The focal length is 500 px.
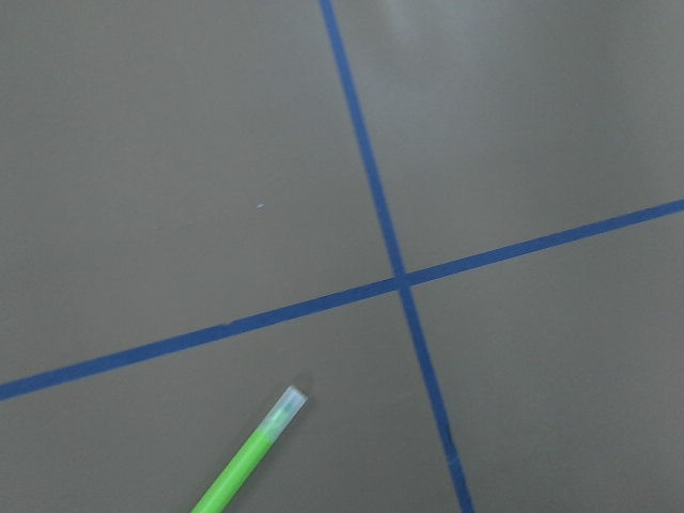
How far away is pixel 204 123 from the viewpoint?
38.0cm

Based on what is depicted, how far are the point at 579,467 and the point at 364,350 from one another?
7.86 inches

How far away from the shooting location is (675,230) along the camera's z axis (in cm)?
45.3

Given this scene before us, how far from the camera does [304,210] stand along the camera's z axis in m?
0.384

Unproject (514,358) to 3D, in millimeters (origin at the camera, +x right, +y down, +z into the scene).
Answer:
(139, 80, 399)

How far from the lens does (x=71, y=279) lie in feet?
1.128

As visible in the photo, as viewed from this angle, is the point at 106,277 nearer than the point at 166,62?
Yes

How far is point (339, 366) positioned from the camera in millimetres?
370

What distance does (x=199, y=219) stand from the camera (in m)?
0.368

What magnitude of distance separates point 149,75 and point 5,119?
10.4 centimetres

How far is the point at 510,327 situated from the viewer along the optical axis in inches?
15.86

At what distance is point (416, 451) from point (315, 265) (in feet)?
0.521

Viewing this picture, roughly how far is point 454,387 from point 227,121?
27.2 cm

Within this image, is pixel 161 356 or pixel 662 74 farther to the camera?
pixel 662 74

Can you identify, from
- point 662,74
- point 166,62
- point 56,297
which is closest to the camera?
point 56,297

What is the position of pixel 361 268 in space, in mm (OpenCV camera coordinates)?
(15, 8, 386)

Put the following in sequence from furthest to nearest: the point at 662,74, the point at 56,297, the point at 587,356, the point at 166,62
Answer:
the point at 662,74 > the point at 587,356 > the point at 166,62 > the point at 56,297

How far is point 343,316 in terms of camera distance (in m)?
0.377

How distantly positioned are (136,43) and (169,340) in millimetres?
228

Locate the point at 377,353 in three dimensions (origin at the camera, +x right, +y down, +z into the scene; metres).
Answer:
(0.027, 0.072, 0.378)

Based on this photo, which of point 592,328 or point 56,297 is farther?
point 592,328

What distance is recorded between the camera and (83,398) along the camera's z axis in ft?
1.094

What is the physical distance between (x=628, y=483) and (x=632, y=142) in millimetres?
299
